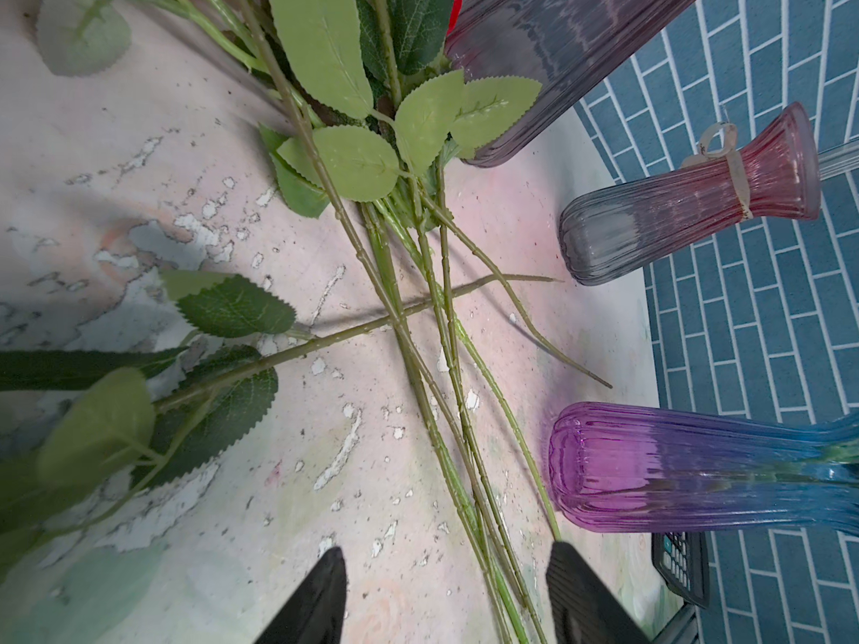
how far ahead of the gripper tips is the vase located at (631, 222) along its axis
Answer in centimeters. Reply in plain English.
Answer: In the gripper's forward direction, the gap from the tips to the vase located at (631, 222) measures 34.2 centimeters.
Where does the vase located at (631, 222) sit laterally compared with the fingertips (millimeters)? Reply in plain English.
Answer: The horizontal offset in the image from the tool tip to the vase located at (631, 222) is 204 millimeters to the right.
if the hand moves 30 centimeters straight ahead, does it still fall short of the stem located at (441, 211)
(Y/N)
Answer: N
